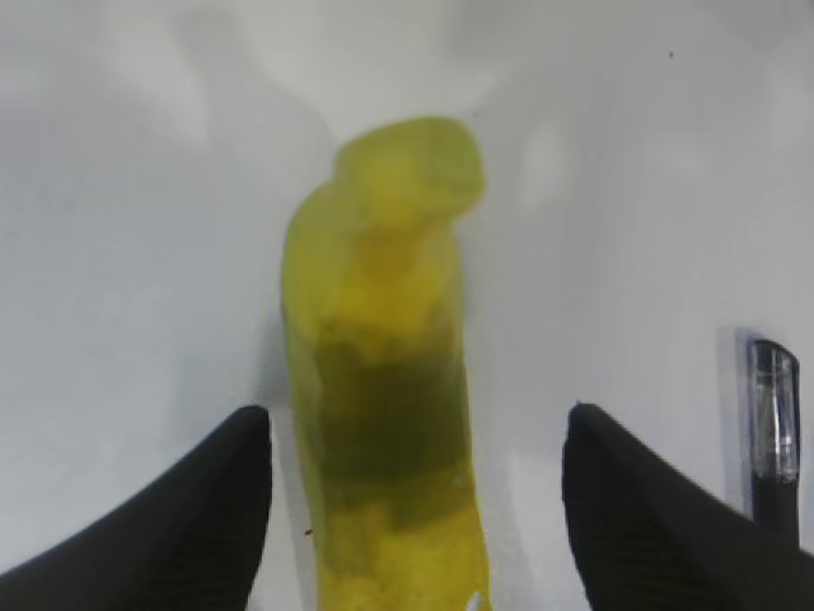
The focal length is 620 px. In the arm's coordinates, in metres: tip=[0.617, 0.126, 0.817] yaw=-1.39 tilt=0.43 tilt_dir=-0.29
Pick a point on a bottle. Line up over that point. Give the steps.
Bottle: at (372, 458)
Where the gripper would land: (408, 437)
Offset right in the picture ≈ -0.008 m
Offset up in the picture ≈ -0.005 m
Picture right, in the arm's axes = (cos(yaw), sin(yaw)) = (cos(-1.39), sin(-1.39)) = (0.180, -0.984)
Picture up, in the arm's axes = (-sin(yaw), cos(yaw)) = (0.984, 0.180)
Move = offset right × picture right + offset up × picture up = -0.008 × (0.180, -0.984) + (-0.005) × (0.984, 0.180) = (-0.006, 0.007) m
Goal = tip + move = (0.617, 0.126) + (-0.006, 0.007) = (0.611, 0.133) m
Distance to move = √((-0.006)² + 0.007²) = 0.009 m
Lined up already (within 0.02 m)? 0.009 < 0.02, so yes
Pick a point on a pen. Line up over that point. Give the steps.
Pen: at (772, 365)
Where the gripper would land: (408, 437)
Offset right in the picture ≈ 0.107 m
Offset up in the picture ≈ 0.011 m
Picture right, in the arm's axes = (cos(yaw), sin(yaw)) = (cos(-1.39), sin(-1.39)) = (0.180, -0.984)
Picture up, in the arm's axes = (-sin(yaw), cos(yaw)) = (0.984, 0.180)
Move = offset right × picture right + offset up × picture up = 0.107 × (0.180, -0.984) + 0.011 × (0.984, 0.180) = (0.030, -0.103) m
Goal = tip + move = (0.617, 0.126) + (0.030, -0.103) = (0.647, 0.023) m
Distance to move = √(0.030² + (-0.103)²) = 0.107 m
Lined up already (within 0.02 m)? 0.107 ≥ 0.02, so no
